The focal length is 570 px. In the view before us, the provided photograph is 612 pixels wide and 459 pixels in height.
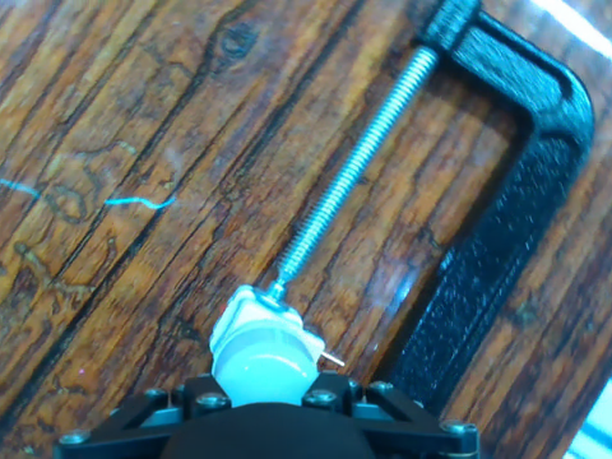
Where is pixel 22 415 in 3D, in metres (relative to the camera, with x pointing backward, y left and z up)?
(-0.342, 0.170, -0.111)

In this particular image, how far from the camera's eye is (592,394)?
38.8 cm

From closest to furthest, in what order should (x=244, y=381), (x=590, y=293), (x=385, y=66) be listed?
1. (x=244, y=381)
2. (x=385, y=66)
3. (x=590, y=293)

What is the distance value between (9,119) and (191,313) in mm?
156

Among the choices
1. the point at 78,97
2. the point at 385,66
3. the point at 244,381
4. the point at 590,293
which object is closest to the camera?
the point at 244,381

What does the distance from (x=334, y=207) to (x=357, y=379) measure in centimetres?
11.3

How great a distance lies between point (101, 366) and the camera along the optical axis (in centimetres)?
34.6

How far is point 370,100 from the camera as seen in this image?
1.165 feet

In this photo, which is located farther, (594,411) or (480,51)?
(594,411)

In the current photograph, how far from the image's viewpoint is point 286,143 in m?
0.351

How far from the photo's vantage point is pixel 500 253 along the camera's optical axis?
1.180 ft

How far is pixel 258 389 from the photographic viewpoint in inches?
8.87

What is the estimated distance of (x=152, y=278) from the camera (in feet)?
1.136

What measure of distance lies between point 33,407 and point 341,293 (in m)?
0.198

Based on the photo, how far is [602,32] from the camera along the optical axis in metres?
0.371

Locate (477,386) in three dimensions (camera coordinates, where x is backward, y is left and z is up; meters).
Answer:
(-0.377, -0.110, -0.101)

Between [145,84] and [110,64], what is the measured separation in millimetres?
23

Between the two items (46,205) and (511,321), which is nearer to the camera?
(46,205)

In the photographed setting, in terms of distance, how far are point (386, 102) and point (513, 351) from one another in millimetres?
179

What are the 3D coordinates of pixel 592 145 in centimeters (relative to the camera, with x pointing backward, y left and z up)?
(-37.5, -18.1, 5.3)

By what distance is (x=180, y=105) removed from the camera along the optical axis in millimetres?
340

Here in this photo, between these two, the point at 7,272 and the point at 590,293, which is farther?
the point at 590,293

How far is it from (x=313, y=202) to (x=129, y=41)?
144 millimetres
